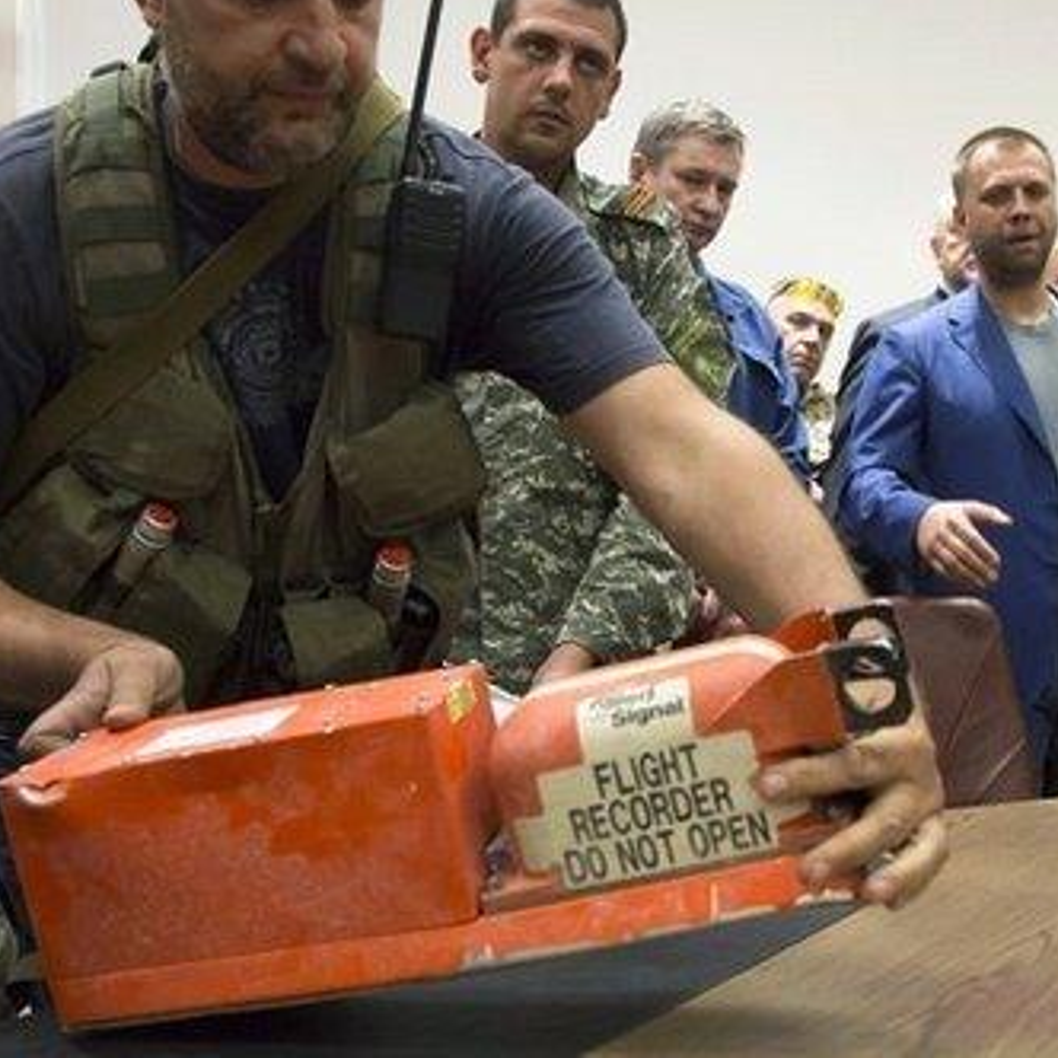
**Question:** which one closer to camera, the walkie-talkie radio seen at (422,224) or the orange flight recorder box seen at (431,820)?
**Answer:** orange flight recorder box

